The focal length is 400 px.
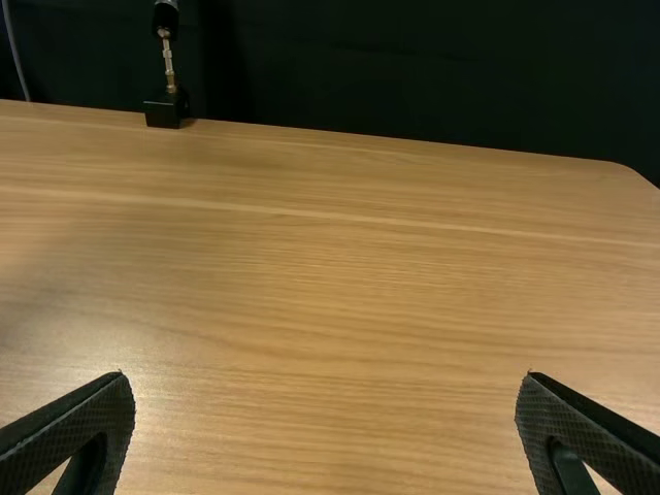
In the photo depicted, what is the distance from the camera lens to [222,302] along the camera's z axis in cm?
30.5

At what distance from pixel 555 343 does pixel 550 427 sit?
0.26 metres

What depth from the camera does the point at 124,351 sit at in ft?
0.86

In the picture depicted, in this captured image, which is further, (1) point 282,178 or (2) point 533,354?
(1) point 282,178

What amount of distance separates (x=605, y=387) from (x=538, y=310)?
74 mm

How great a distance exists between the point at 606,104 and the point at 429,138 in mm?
294

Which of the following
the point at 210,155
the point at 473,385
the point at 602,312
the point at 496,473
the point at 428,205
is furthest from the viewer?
the point at 210,155

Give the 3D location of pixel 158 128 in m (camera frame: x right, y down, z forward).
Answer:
(-0.229, -0.168, 0.554)

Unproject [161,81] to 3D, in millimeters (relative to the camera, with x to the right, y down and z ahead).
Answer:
(-285, -295, 699)

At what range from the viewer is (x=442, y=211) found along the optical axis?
44.6 cm

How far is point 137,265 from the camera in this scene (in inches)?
12.99

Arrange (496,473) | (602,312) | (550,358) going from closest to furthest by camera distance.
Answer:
(496,473), (550,358), (602,312)

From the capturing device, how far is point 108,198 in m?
0.41

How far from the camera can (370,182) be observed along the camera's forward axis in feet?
1.59

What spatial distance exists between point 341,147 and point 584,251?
12.56 inches

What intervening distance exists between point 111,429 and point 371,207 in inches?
14.80

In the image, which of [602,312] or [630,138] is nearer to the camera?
[602,312]

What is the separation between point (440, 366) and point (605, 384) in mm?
118

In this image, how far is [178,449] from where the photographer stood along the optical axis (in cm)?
21.6

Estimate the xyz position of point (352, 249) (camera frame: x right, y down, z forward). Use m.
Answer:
(0.027, 0.000, 0.376)

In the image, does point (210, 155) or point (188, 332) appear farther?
point (210, 155)

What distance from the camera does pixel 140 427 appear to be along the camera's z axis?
22.4cm

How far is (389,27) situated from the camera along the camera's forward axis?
2.041ft
